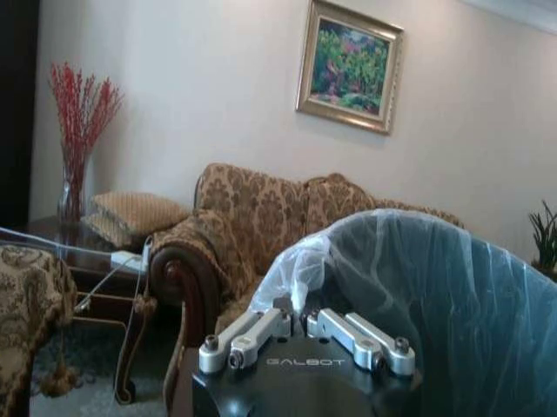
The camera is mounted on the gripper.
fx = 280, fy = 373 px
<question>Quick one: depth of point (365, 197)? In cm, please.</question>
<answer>215.5 cm</answer>
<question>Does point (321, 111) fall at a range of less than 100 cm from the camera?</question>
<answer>No</answer>
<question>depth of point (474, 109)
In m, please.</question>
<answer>2.542 m</answer>
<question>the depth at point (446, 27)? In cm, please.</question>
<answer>244.2 cm</answer>
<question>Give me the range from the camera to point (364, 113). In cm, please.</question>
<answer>235.1 cm</answer>
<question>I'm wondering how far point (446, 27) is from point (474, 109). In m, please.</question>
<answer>0.605 m</answer>
